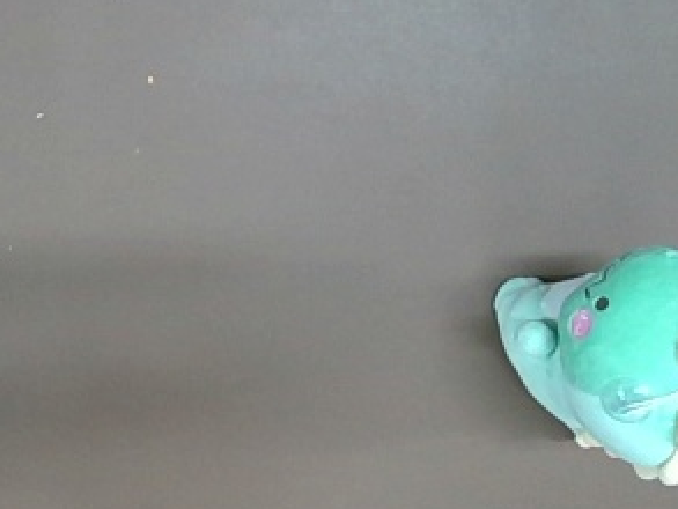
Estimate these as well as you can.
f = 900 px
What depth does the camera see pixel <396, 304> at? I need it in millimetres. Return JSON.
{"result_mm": 658}

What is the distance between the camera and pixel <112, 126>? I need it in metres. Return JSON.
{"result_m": 0.625}

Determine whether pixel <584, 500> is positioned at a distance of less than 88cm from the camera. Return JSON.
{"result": true}

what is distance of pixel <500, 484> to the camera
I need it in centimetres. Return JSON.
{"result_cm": 68.5}

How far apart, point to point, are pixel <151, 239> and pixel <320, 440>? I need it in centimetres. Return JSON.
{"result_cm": 19.6}

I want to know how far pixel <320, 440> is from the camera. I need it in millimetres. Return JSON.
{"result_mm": 670}

